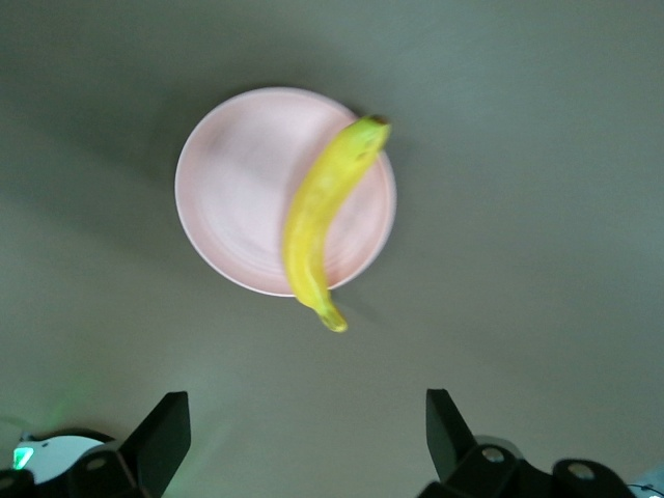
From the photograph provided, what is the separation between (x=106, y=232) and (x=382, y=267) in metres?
0.28

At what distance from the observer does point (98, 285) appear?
43.4 centimetres

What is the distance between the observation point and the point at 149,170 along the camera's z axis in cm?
37.6

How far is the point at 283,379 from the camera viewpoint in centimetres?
48.6

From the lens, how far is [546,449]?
52.8 cm

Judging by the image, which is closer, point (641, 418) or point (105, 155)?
point (105, 155)

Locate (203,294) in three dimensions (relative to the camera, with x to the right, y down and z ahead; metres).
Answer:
(-0.142, 0.047, 0.436)

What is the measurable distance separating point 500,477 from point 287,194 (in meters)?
0.31

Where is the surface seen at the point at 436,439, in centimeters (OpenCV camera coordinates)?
(3.4, 6.3, 13.4)

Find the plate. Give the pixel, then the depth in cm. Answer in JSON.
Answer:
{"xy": [233, 198], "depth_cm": 37.7}

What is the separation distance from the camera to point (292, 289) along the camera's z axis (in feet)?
1.33

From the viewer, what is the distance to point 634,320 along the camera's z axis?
0.43m

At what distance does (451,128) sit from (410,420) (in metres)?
0.36

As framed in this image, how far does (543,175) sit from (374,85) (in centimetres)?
17.6

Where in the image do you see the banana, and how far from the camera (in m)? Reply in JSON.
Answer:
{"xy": [323, 214], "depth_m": 0.342}

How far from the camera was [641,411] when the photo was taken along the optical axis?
1.620 feet

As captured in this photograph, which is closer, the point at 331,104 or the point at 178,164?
the point at 331,104

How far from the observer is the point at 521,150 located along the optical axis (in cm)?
35.8

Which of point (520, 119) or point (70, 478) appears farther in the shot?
point (520, 119)
